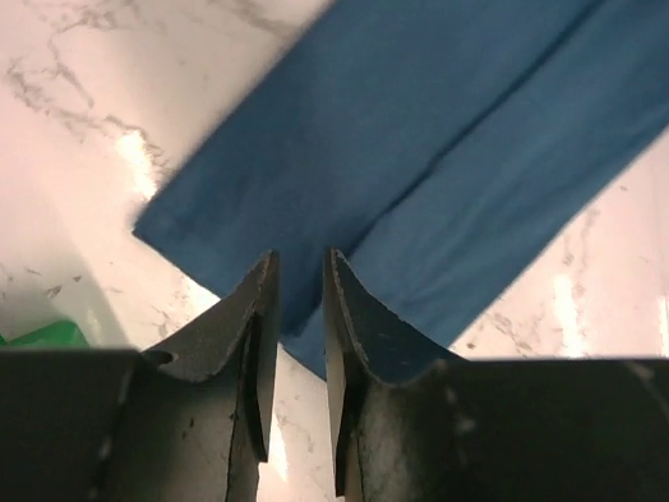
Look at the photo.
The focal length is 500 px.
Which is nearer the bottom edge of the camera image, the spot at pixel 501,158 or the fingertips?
the fingertips

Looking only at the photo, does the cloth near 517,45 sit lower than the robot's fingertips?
nope

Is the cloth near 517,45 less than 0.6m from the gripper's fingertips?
yep

